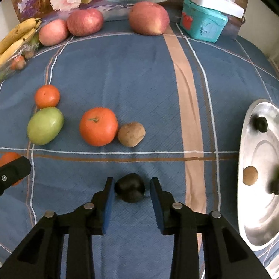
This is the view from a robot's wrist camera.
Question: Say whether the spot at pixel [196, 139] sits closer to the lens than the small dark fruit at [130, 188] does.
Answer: no

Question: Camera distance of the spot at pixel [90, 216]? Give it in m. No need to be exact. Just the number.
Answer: 0.07

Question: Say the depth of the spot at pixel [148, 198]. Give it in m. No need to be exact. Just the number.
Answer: 0.13

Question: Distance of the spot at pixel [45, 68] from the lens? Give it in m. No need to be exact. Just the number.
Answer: 0.17

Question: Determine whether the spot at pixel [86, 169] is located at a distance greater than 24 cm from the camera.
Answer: no

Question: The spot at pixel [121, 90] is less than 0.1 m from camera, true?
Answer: no

